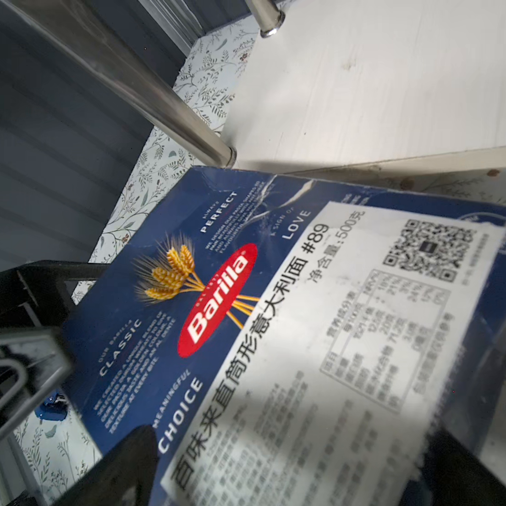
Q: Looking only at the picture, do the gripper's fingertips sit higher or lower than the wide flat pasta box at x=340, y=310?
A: Lower
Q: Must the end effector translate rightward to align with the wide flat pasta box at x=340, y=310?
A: Yep
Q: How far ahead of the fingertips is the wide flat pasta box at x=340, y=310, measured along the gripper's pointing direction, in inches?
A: 1 in
